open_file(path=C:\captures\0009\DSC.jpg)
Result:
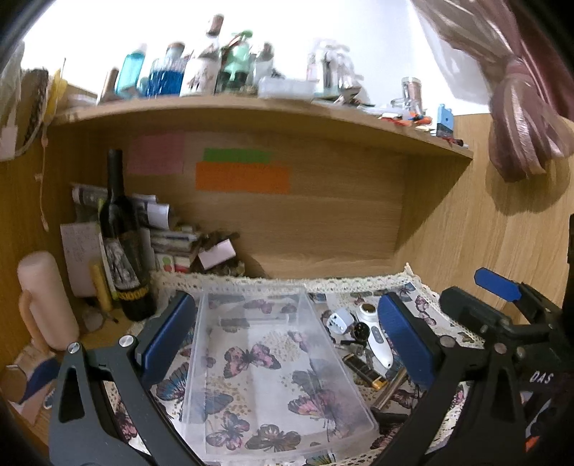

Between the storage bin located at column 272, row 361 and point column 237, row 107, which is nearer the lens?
Point column 237, row 107.
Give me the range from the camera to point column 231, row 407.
Approx. 190 mm.
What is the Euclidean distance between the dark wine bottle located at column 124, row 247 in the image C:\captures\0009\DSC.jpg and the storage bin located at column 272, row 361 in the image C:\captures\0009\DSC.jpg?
Approx. 278 mm.
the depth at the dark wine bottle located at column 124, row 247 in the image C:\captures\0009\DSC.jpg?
Approx. 268 mm.
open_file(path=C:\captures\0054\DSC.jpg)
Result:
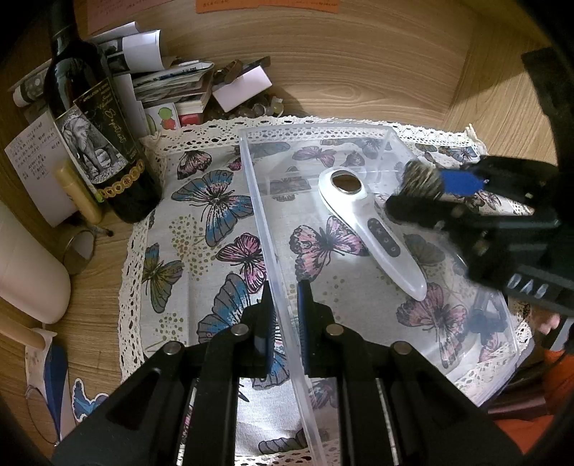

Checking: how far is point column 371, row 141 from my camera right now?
Approx. 210 mm.
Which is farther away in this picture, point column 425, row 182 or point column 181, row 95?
Point column 181, row 95.
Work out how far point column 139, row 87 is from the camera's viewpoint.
Approx. 156 mm.
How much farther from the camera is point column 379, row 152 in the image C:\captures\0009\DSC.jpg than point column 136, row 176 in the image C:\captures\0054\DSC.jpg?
299 mm.
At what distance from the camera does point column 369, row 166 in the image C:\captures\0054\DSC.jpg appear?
Approx. 240 mm.
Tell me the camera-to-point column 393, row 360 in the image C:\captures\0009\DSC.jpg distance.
Approx. 276 mm.
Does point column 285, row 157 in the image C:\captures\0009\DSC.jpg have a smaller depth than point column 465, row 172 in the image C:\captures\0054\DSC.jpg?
Nope.
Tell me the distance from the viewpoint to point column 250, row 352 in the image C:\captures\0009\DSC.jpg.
Approx. 285 mm.
